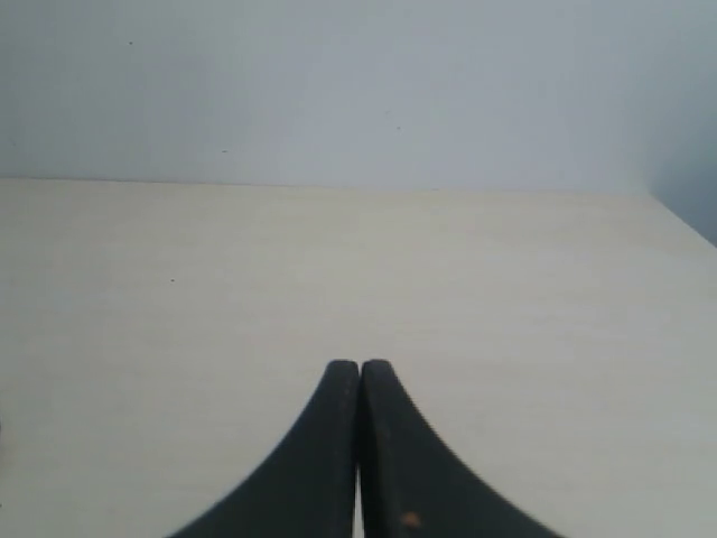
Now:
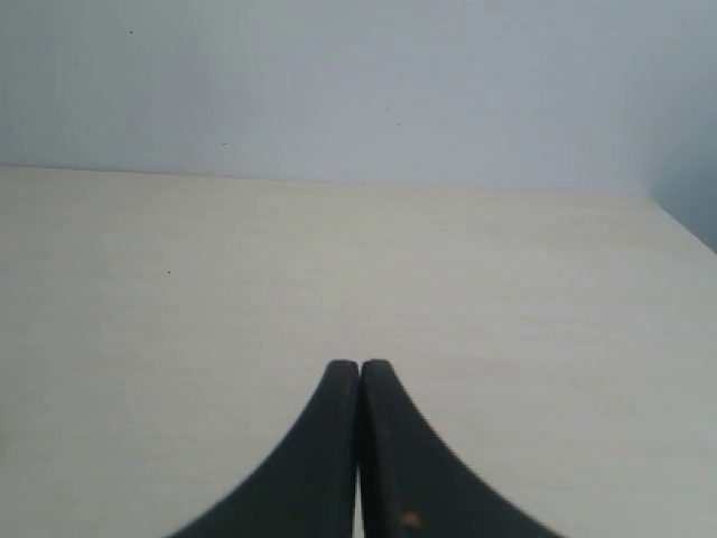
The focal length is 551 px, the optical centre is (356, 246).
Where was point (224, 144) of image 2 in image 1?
[225, 151]
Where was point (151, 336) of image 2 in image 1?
[154, 343]
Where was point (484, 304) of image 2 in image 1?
[485, 305]
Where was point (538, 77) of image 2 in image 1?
[535, 78]
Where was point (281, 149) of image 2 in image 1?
[281, 155]
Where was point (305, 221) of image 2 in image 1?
[306, 226]
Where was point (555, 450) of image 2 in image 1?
[557, 448]
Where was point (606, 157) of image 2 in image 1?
[606, 156]
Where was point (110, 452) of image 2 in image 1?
[113, 457]
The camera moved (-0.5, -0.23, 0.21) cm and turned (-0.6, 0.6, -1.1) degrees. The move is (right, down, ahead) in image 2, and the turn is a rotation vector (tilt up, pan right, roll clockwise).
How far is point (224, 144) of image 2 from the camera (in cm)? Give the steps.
Match in image 1: (225, 151)
Lens distortion: small
Corrected for the turn = (225, 151) rotated by (0.6, -0.6, 1.1) degrees = (221, 142)
Parallax in x = 221 - 224 = -3 px, too small to triangulate
Depth by eye: about 63.0 cm
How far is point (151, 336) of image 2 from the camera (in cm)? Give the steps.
Match in image 1: (154, 343)
Lens distortion: small
Corrected for the turn = (154, 343) rotated by (0.6, -0.6, 1.1) degrees = (146, 333)
Parallax in x = 146 - 151 = -5 px, too small to triangulate
Depth by eye: about 41.0 cm
